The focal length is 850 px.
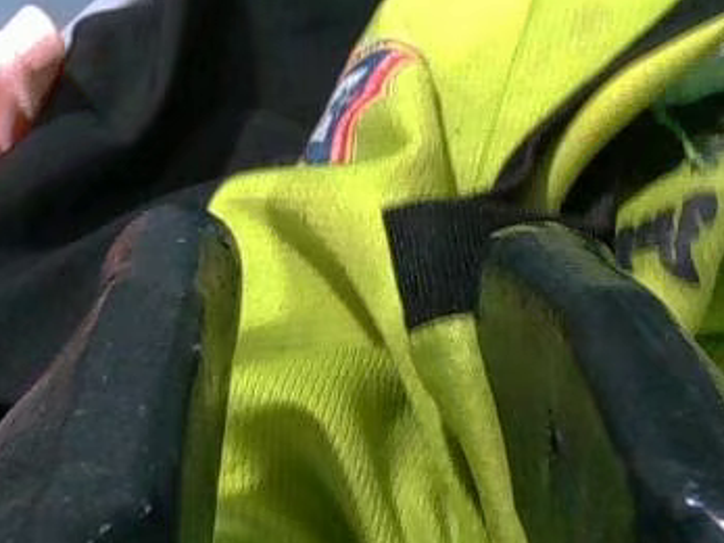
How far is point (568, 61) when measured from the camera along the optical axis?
0.146m

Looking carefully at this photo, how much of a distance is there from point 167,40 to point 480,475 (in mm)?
174

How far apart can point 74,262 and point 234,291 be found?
0.126 m

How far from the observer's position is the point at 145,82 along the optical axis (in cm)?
23.8

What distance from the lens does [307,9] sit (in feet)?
0.874

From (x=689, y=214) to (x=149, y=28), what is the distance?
17.6cm

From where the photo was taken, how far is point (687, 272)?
0.394 feet

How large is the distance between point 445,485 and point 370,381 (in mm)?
17

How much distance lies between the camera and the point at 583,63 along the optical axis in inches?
5.67

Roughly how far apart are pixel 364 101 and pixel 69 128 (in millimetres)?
102

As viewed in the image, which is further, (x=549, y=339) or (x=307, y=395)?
(x=307, y=395)

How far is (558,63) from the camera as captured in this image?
0.482 ft

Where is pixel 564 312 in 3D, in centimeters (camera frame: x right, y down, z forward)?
(1.8, 0.4, 7.8)

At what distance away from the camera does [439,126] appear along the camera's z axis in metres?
0.153

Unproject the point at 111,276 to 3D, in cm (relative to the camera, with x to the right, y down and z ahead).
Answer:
(-2.4, 0.0, 7.9)

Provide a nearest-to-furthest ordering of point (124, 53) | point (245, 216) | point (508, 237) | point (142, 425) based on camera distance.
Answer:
1. point (142, 425)
2. point (508, 237)
3. point (245, 216)
4. point (124, 53)

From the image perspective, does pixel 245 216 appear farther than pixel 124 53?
No

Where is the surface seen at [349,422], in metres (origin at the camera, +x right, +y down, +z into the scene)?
(-0.002, 0.021, 0.118)

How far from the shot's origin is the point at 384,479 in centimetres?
11.8

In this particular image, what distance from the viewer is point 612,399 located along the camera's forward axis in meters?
0.068

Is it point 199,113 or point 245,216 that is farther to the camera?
point 199,113

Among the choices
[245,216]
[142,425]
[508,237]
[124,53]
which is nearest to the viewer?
[142,425]

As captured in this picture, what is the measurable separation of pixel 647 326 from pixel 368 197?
6.5cm
